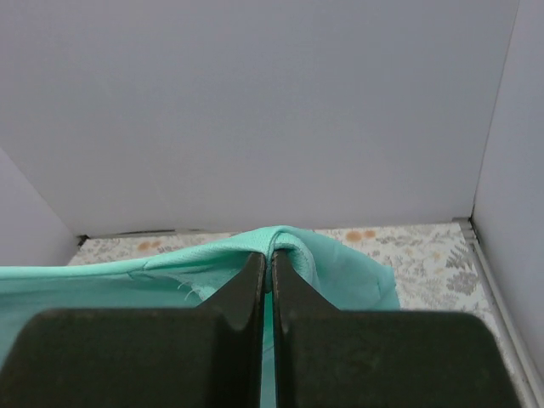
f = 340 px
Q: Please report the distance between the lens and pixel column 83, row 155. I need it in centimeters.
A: 88.9cm
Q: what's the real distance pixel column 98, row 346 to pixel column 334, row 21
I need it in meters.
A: 0.666m
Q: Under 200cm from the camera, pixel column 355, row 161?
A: Yes
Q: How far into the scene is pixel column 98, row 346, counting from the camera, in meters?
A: 0.032m
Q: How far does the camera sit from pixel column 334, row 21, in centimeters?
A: 58.8cm
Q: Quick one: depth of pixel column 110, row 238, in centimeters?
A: 106.5cm
